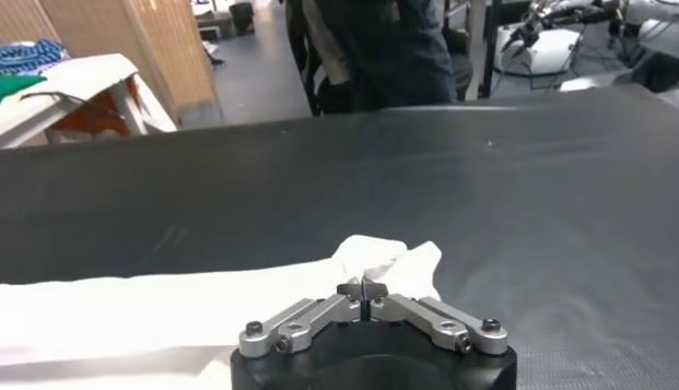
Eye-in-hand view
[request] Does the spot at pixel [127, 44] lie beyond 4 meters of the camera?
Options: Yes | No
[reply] No
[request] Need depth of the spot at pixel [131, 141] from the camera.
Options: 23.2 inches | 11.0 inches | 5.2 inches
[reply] 23.2 inches
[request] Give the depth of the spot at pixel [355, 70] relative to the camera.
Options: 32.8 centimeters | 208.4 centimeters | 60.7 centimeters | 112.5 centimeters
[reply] 112.5 centimeters
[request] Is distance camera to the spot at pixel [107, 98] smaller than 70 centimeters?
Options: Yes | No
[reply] No
